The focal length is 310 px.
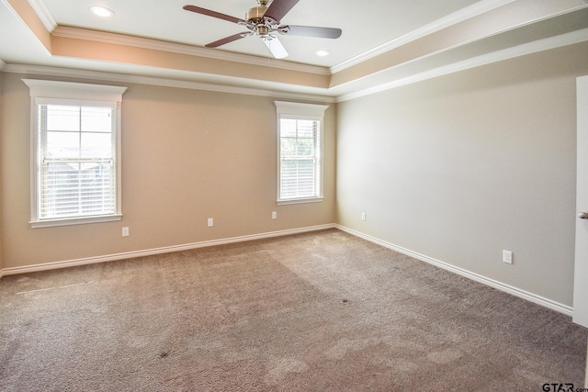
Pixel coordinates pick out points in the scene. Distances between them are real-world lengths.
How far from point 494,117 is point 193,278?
3666 millimetres

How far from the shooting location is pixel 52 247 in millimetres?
3783

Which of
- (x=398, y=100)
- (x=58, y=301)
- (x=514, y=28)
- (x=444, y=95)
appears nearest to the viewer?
(x=514, y=28)

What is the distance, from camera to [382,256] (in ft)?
13.9

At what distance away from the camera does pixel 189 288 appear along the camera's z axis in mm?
3246

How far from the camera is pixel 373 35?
336 centimetres

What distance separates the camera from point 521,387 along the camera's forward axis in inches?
71.8

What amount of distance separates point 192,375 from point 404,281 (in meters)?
2.39

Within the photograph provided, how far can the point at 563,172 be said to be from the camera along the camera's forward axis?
8.80 feet

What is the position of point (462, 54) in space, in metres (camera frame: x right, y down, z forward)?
(1.72, -1.45, 3.15)

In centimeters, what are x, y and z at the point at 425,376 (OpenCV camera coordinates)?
(82, 113, 192)

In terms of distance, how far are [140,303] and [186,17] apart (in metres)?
2.77

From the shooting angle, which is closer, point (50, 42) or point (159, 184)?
point (50, 42)

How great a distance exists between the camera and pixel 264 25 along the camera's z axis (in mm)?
2338

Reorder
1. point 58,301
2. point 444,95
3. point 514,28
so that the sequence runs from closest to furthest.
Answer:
1. point 514,28
2. point 58,301
3. point 444,95

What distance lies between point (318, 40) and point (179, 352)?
3360 mm

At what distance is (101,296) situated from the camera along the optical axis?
3.08 meters

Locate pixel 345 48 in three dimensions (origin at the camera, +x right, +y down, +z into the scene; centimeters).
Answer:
(64, -181, 377)

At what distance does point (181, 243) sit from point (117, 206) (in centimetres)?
100

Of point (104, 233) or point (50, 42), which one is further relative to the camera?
point (104, 233)

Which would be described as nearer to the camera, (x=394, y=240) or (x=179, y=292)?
(x=179, y=292)

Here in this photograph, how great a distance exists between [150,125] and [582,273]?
16.0 ft

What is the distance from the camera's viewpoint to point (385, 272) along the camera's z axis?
145 inches
